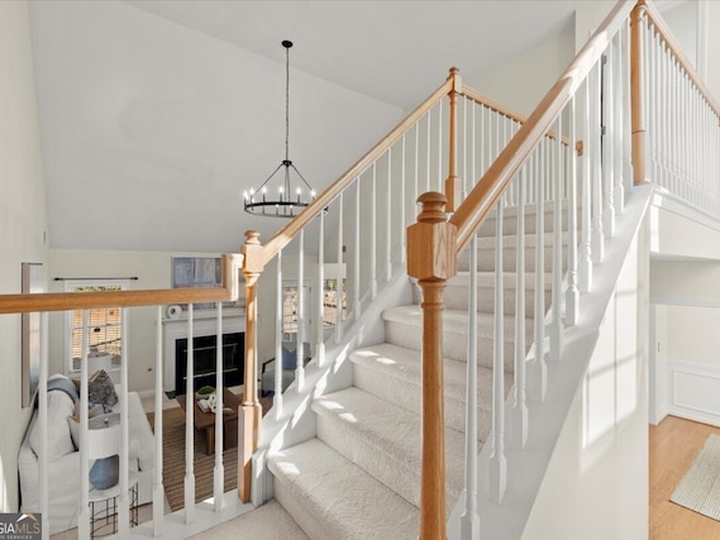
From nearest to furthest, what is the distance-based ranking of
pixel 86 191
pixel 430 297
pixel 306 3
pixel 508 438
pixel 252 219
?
pixel 430 297 < pixel 508 438 < pixel 306 3 < pixel 86 191 < pixel 252 219

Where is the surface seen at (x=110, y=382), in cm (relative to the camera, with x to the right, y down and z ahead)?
(-300, 136, 477)

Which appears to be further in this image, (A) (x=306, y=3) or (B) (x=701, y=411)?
(B) (x=701, y=411)

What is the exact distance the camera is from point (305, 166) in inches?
244

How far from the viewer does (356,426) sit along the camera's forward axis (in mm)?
1675

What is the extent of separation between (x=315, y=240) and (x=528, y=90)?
15.5 feet

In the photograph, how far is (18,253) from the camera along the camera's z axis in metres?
2.95

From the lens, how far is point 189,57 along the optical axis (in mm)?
4358

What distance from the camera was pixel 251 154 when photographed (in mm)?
5603

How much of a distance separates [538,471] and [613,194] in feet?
3.87

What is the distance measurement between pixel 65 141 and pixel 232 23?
2.41 m

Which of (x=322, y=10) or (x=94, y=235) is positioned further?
(x=94, y=235)

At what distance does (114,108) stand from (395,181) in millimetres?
3921

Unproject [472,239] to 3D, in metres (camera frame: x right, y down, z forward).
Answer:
(0.28, -0.07, 0.96)

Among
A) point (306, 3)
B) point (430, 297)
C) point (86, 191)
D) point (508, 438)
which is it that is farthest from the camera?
point (86, 191)

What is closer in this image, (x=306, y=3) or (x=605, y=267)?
(x=605, y=267)

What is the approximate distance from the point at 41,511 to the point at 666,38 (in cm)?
340

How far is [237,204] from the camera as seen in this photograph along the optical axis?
20.6ft

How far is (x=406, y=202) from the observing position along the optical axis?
233 inches

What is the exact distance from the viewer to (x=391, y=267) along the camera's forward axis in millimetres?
2653

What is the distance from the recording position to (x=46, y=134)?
4473mm

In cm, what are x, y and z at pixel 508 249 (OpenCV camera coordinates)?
(83, -11, 217)

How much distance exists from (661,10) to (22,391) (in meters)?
6.55
